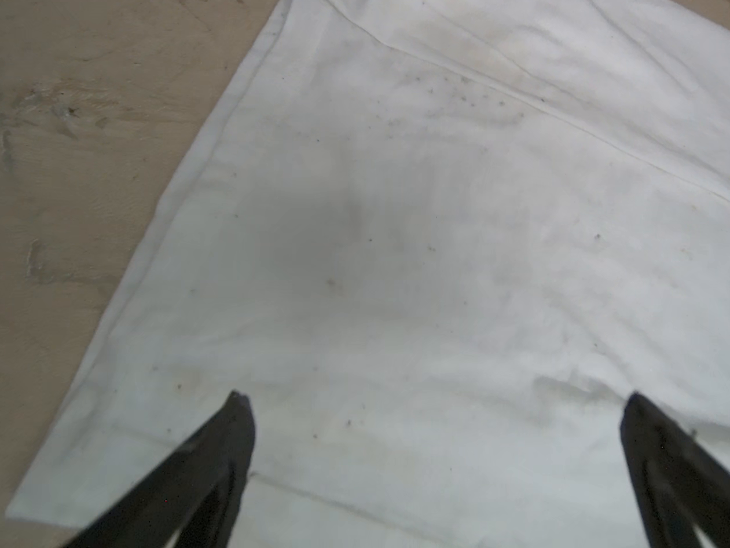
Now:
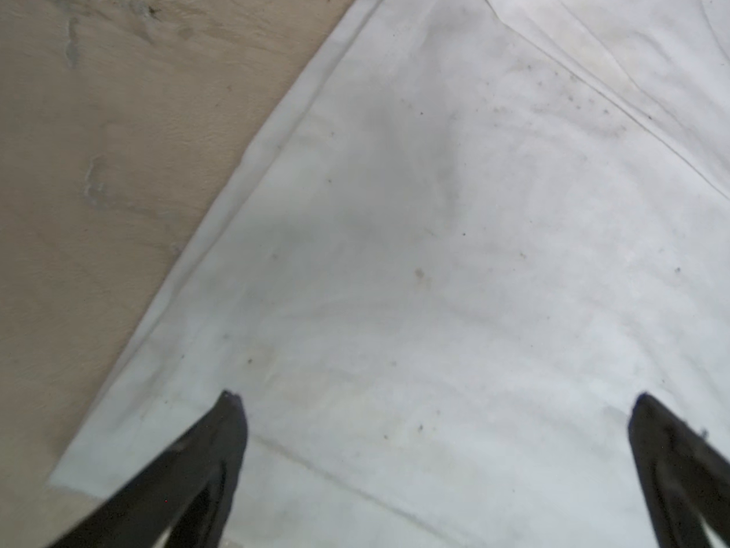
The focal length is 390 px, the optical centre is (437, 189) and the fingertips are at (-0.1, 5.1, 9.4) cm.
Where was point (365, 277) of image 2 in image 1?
[279, 294]
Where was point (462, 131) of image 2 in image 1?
[357, 148]
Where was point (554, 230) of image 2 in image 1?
[462, 221]
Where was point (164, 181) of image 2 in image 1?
[94, 250]
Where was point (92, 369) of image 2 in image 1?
[41, 419]
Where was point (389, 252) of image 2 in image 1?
[301, 268]
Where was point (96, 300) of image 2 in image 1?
[40, 358]
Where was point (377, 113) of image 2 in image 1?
[275, 148]
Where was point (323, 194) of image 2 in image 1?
[231, 228]
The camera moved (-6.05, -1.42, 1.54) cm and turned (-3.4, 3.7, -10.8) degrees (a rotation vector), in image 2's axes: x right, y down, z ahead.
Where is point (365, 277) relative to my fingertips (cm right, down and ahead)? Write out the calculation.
In image 1: (279, 294)
Lens distortion: small
With the camera's turn undone = (279, 294) rotated by (3.4, -3.7, 10.8) degrees = (236, 238)
Shift in x = 236 - 365 = -129 px
Pixels from centre = 236 - 437 = -201 px
Depth = (focal length * move right - pixels from centre * move ahead) / shift = (390 * (-6.05) - (-201) * 1.54) / (-129) = (-2359.5 - (-309.54)) / (-129) = -2049.96 / (-129) = 15.9 cm
Right of the camera ~ -3.0 cm
Down from the camera ~ 3.3 cm
Offset = (right, down, depth) - fingertips = (-3.0, 3.3, 15.9) - (-0.1, 5.1, 9.4) = (-2.9, -1.8, 6.5) cm
Between the fingers? no
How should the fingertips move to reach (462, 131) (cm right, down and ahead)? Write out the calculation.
In image 1: (357, 148)
Lens distortion: small
With the camera's turn undone = (357, 148) rotated by (3.4, -3.7, 10.8) degrees = (341, 107)
Shift in x = 341 - 462 = -121 px
Pixels from centre = 341 - 437 = -96 px
Depth = (focal length * move right - pixels from centre * move ahead) / shift = (390 * (-6.05) - (-96) * 1.54) / (-121) = (-2359.5 - (-147.84)) / (-121) = -2211.66 / (-121) = 18.3 cm
Right of the camera = (x - centre x) * depth / focal length = (462 - 437) * 18.3 / 390 = 1.2 cm
Down from the camera = (y - centre y) * depth / focal length = (131 - 189) * 18.3 / 390 = -2.7 cm
Offset = (right, down, depth) - fingertips = (1.2, -2.7, 18.3) - (-0.1, 5.1, 9.4) = (1.3, -7.8, 8.9) cm
Between the fingers? no
